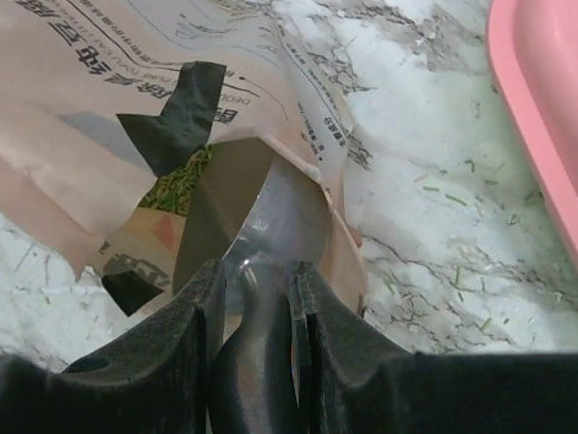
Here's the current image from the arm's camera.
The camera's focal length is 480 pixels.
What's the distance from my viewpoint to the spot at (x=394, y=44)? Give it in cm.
It's roughly 33.9 cm from the lens.

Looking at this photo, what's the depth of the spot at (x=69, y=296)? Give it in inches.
15.0 in, roughly.

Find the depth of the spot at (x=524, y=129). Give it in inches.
It's roughly 9.7 in from the lens.

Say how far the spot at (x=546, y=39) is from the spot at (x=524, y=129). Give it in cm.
That's roughly 4.4 cm.

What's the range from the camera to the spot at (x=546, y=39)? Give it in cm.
About 23.0 cm.

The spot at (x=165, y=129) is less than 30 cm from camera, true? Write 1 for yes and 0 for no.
1

